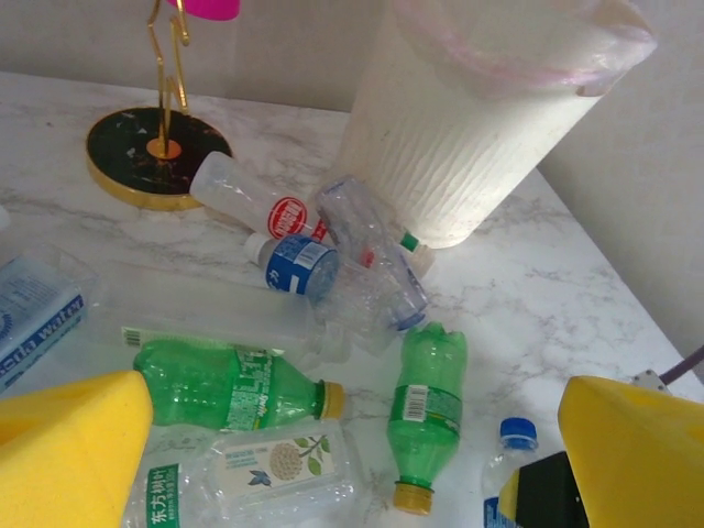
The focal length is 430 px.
Reading the image from its top edge downward, does the green bottle seen at (426, 411) come after the yellow cap seen at (411, 499)?
no
If a printer prints this photo starting from its top edge, which of the yellow cap seen at (411, 499) or the green bottle seen at (426, 411) gets printed first?
the green bottle
